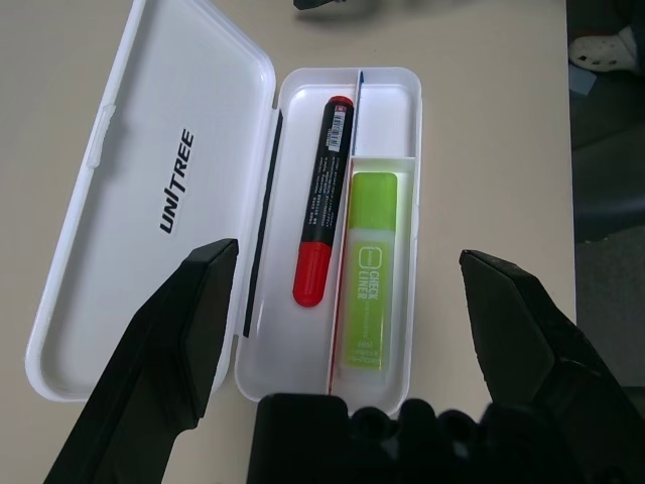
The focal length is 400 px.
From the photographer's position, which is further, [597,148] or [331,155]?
[597,148]

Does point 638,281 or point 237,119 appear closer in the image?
point 237,119

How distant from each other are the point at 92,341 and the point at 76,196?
57mm

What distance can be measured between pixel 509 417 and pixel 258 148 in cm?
20.6

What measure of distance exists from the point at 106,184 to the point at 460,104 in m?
0.198

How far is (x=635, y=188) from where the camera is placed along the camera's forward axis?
1.145 feet

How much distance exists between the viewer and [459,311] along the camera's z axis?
0.205m

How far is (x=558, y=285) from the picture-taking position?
200 mm

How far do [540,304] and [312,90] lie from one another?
0.678 feet

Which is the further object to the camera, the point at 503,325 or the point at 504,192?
the point at 504,192

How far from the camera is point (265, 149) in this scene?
24.0cm

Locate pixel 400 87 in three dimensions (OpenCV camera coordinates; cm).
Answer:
(4.8, -9.7, 24.6)

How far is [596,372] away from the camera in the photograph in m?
0.071

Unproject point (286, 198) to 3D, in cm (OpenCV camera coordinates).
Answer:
(-2.1, -2.7, 23.4)

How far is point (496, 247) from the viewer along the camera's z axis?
8.31 inches

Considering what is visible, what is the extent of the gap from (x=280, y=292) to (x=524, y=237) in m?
0.134

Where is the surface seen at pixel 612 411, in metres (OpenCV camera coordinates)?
(0.049, 0.028, 0.067)

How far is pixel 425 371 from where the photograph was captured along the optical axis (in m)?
0.198

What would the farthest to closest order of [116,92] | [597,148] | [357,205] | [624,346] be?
[624,346] → [597,148] → [357,205] → [116,92]

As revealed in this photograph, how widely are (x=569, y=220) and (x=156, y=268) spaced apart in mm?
209

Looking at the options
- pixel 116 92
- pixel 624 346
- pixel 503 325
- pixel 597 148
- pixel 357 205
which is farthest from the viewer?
pixel 624 346

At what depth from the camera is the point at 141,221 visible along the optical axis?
17.6 cm

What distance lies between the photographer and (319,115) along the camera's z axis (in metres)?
0.247
